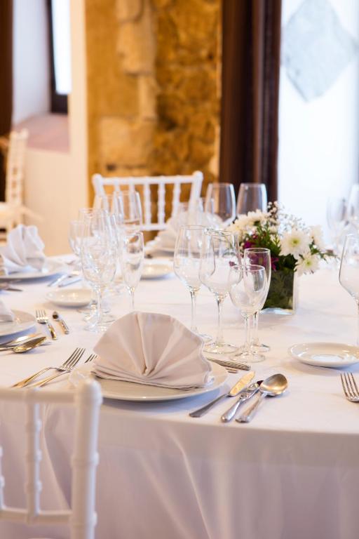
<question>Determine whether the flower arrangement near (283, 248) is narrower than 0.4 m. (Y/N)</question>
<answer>Y</answer>
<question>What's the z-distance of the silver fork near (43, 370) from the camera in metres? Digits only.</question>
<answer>1.93</answer>
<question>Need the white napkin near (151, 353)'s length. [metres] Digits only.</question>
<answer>0.19</answer>
